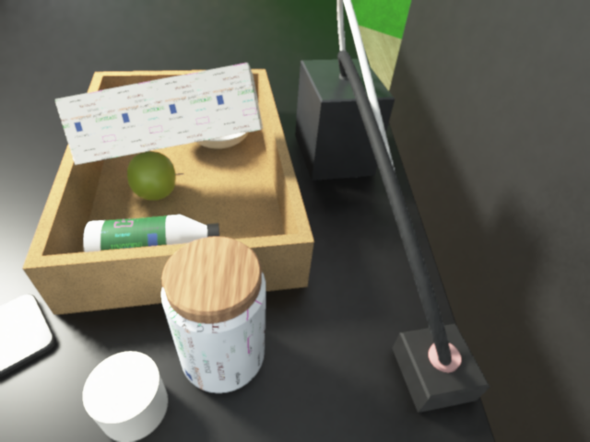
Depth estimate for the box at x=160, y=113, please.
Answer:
about 42.5 cm
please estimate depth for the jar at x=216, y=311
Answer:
about 26.6 cm
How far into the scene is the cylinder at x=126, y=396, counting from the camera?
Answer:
about 30.5 cm
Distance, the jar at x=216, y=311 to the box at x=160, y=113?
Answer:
about 25.3 cm
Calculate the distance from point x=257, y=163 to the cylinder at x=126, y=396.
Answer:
about 36.8 cm
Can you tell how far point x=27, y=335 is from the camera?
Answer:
about 37.3 cm
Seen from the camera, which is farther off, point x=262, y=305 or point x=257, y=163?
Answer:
point x=257, y=163
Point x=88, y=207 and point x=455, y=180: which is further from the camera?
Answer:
point x=455, y=180
